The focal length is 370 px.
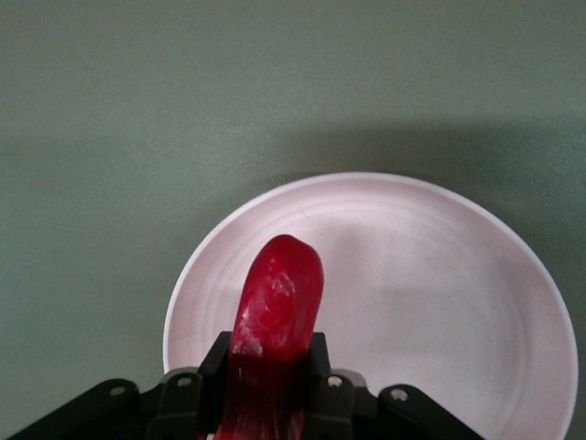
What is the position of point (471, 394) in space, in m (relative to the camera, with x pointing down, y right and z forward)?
(0.092, 0.094, 0.190)

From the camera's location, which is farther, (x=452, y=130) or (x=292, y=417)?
(x=452, y=130)

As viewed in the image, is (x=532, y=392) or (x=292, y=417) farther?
(x=532, y=392)

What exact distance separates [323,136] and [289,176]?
0.027 metres

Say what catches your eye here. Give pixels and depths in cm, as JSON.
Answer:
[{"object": "pepper", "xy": [273, 320], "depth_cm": 12.7}, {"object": "pink plate", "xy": [443, 310], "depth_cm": 18.6}]

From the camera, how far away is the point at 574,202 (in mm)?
177

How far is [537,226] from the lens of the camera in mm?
181

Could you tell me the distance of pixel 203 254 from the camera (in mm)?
184

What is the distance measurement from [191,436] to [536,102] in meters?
0.195

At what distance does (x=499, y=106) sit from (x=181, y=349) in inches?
8.02

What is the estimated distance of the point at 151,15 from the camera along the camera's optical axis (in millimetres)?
194

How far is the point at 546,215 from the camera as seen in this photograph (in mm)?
180

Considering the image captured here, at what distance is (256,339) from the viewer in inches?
5.01

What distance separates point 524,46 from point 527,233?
88 millimetres

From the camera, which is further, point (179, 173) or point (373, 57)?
point (179, 173)

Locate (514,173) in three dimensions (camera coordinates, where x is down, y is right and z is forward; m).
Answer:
(-0.023, 0.108, 0.179)

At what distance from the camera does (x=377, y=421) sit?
105 mm

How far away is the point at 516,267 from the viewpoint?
166 mm
